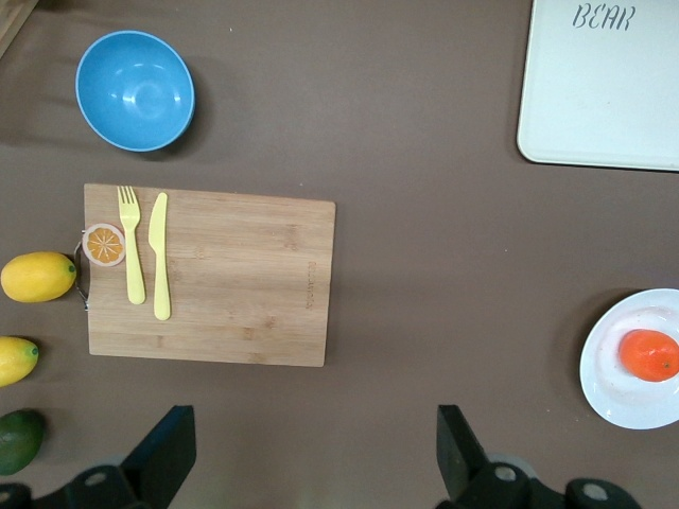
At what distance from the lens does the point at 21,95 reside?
0.518 metres

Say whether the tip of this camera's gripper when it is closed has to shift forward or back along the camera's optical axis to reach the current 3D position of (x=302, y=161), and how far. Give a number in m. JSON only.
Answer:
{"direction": "forward", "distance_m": 0.390}

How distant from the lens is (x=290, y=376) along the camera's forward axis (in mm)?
607

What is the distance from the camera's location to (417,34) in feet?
1.754

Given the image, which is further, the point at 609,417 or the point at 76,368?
the point at 609,417

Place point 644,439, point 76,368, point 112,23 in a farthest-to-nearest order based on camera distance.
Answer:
point 644,439
point 76,368
point 112,23

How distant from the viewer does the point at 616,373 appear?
0.636m

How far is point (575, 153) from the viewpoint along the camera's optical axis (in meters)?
0.574

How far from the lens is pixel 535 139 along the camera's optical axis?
1.857ft

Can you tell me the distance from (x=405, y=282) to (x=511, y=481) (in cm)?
49.5

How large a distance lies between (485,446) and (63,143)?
0.752 meters

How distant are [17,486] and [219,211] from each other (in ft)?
1.543

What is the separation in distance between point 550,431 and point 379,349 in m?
0.315

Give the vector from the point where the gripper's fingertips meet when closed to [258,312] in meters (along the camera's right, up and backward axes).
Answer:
(-0.108, -0.012, -0.410)

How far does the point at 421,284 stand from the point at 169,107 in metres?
0.413

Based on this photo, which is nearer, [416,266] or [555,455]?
[416,266]

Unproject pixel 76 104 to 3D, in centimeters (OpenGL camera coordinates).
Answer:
(-34.2, 19.9, -52.4)

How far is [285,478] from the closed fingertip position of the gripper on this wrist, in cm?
55.5

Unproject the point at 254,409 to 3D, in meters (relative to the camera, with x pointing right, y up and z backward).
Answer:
(-0.133, -0.225, -0.613)

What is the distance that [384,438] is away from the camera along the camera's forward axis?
2.082 ft

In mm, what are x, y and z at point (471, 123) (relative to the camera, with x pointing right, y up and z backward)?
(176, 185, -559)

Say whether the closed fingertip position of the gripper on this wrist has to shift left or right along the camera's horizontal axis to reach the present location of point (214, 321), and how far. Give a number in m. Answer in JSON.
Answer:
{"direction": "left", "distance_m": 0.168}

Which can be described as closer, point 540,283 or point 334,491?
point 540,283

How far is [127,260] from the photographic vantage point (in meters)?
0.545

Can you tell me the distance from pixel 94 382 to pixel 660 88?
0.901m

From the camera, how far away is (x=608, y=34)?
0.551 meters

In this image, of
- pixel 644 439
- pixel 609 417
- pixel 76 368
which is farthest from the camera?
pixel 644 439
